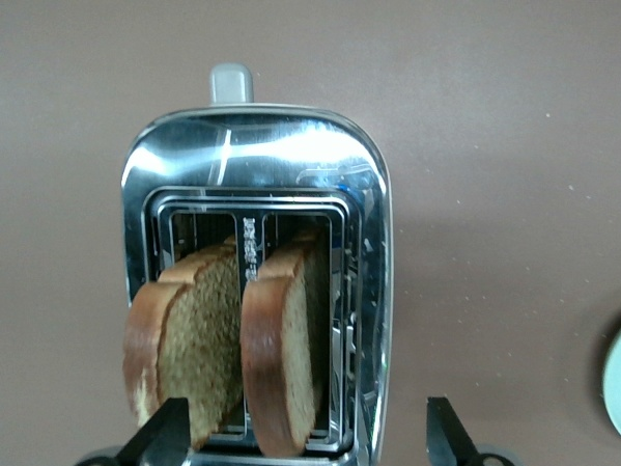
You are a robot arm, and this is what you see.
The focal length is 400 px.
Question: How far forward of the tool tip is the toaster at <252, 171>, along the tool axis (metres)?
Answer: Close to 0.054 m.

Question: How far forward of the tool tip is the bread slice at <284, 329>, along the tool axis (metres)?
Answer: Close to 0.028 m.

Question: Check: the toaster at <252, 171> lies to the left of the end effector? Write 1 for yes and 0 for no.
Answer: 1

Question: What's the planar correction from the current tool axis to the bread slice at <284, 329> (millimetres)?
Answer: The gripper should go 14 mm left and 24 mm up.

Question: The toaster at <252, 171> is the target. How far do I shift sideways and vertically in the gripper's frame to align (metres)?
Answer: To center the toaster at <252, 171> on the tool axis, the gripper moves 0.033 m left and 0.101 m up.

